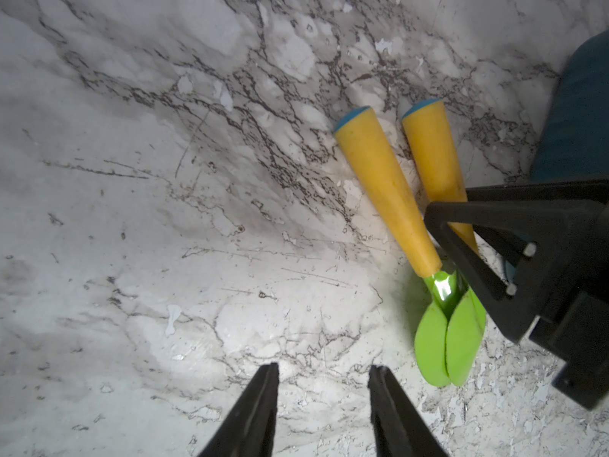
the blades at x=448, y=344 range from camera (millimeters) = 165
distance from camera to point x=20, y=33 (millimeters) = 117
nearer to lens (point x=224, y=178 / the dark teal tray at x=594, y=119) = point x=224, y=178
